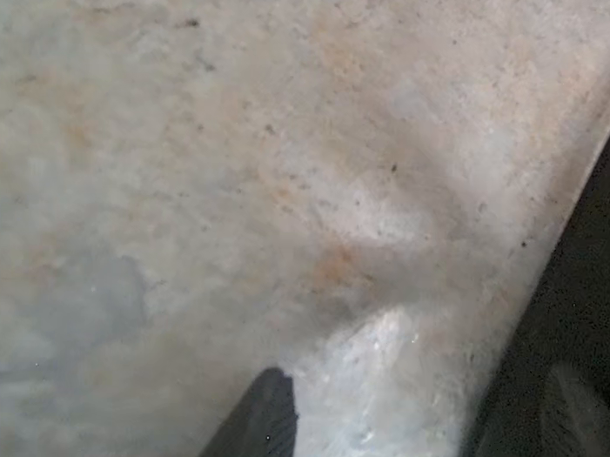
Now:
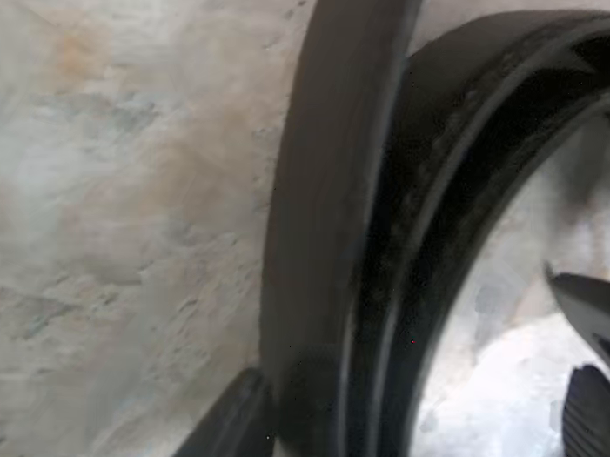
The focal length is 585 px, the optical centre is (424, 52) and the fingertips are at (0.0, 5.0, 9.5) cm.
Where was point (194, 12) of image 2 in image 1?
[439, 239]
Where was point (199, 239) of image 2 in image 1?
[370, 445]
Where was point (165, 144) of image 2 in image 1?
[375, 353]
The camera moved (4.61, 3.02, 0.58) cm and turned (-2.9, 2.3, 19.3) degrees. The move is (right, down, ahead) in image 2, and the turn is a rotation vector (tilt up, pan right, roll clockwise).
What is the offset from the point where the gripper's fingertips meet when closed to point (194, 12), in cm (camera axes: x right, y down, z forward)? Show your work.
In image 1: (439, 239)
Lens distortion: small
Without the rotation = (439, 239) rotated by (2.9, -2.3, -19.3) degrees = (471, 196)
Parallax in x = 471 - 194 = 277 px
Pixels from centre = 471 - 424 = 47 px
Depth = (focal length * move right - pixels from centre * move ahead) / parallax = (585 * 4.61 - 47 * 0.58) / 277 = (2696.85 - 27.26) / 277 = 2669.59 / 277 = 9.6 cm
Right of the camera = (x - centre x) * depth / focal length = (194 - 424) * 9.6 / 585 = -3.8 cm
Down from the camera = (y - centre y) * depth / focal length = (12 - 52) * 9.6 / 585 = -0.7 cm
Offset = (right, down, depth) - fingertips = (-3.8, -0.7, 9.6) - (0.0, 5.0, 9.5) = (-3.8, -5.7, 0.1) cm
Would the fingertips close on that exact spot? no
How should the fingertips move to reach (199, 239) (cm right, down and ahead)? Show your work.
In image 1: (370, 445)
Lens distortion: small
Without the rotation = (370, 445) rotated by (2.9, -2.3, -19.3) degrees = (473, 404)
Parallax in x = 473 - 199 = 274 px
Pixels from centre = 473 - 424 = 49 px
Depth = (focal length * move right - pixels from centre * move ahead) / parallax = (585 * 4.61 - 49 * 0.58) / 274 = (2696.85 - 28.42) / 274 = 2668.43 / 274 = 9.7 cm
Right of the camera ~ -3.7 cm
Down from the camera ~ 2.9 cm
Offset = (right, down, depth) - fingertips = (-3.7, 2.9, 9.7) - (0.0, 5.0, 9.5) = (-3.7, -2.1, 0.2) cm
Would the fingertips close on that exact spot? no
